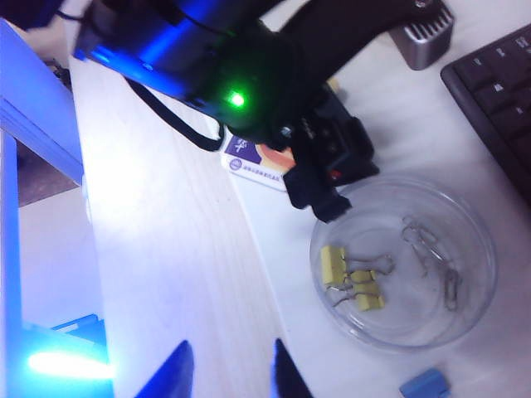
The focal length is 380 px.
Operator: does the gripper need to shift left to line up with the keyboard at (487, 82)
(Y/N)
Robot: N
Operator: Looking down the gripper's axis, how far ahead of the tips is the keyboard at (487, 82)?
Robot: 23.5cm
